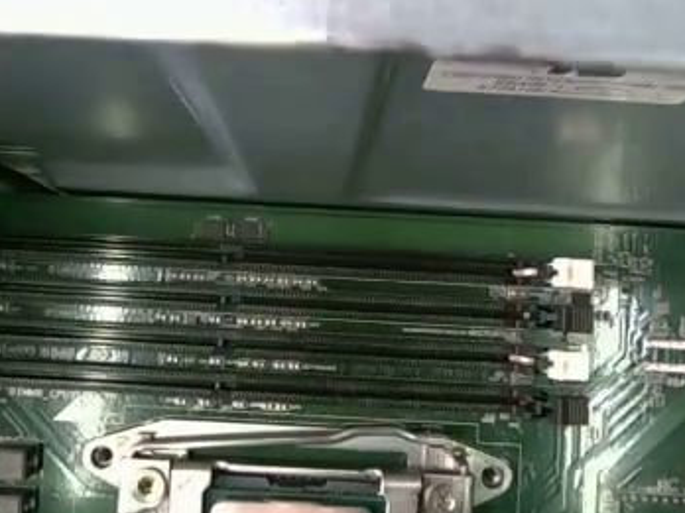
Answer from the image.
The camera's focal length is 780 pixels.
the spot at pixel (664, 91)-the spot at pixel (46, 476) closer to camera	the spot at pixel (664, 91)
the spot at pixel (300, 95)-the spot at pixel (79, 274) closer to camera	the spot at pixel (300, 95)
camera-to-spot at pixel (117, 274) distance	18.7 centimetres
the spot at pixel (605, 380) depth	19.1 centimetres
the spot at pixel (87, 368) distance from viewpoint	18.6 centimetres
